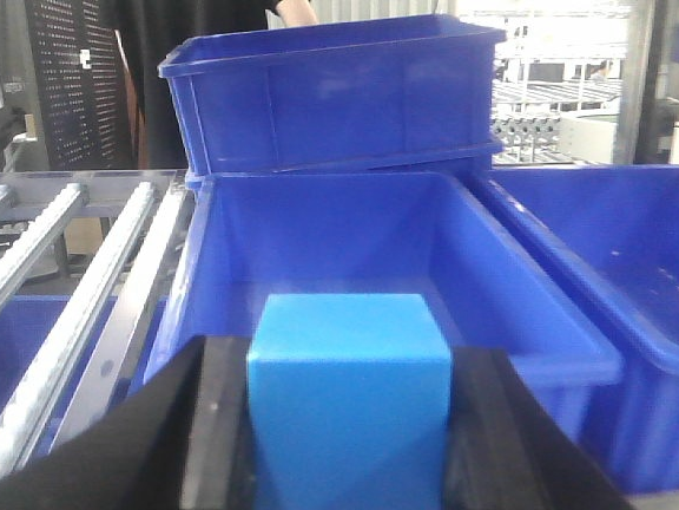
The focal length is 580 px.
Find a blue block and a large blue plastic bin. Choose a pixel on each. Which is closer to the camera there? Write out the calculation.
Blue block: at (349, 371), depth: about 9.6 cm
Large blue plastic bin: at (377, 93), depth: about 76.9 cm
Depths: 9.6 < 76.9
Closer: blue block
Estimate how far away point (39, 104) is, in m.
1.899
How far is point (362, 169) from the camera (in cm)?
79.9
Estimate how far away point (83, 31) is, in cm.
210.7
